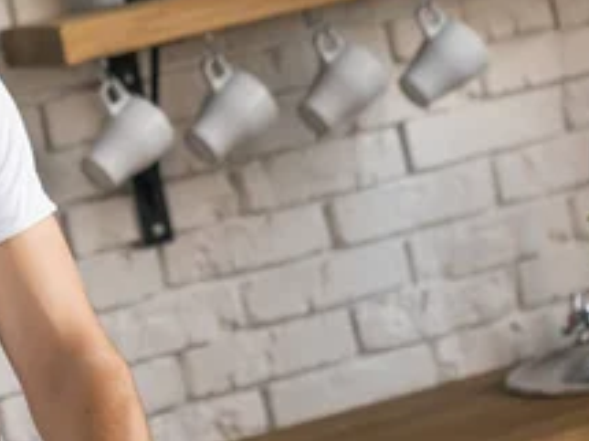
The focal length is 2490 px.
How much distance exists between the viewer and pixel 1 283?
2.54m

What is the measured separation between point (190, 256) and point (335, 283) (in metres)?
0.26

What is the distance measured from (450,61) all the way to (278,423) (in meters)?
0.67

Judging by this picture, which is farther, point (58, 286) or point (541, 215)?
point (541, 215)

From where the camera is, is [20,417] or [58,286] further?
[20,417]

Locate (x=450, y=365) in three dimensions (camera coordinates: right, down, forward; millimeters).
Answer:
(269, 250, 4301)

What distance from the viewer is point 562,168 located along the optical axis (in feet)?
14.2

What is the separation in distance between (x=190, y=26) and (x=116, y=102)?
10.4 inches

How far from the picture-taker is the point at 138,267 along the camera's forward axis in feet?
13.5

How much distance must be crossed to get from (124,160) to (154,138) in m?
0.06

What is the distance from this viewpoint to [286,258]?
165 inches

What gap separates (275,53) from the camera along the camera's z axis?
4165 mm

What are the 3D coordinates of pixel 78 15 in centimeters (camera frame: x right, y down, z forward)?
(-34, -32, 392)

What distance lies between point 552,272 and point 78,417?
6.35ft

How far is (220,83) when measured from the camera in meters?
4.01

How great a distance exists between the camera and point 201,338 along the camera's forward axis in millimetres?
4148

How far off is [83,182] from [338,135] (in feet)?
1.49

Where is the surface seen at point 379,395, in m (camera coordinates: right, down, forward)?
(0.14, 0.30, 4.26)

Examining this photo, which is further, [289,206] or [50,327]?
[289,206]

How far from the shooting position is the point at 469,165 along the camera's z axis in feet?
14.1

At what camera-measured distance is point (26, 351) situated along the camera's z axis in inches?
101
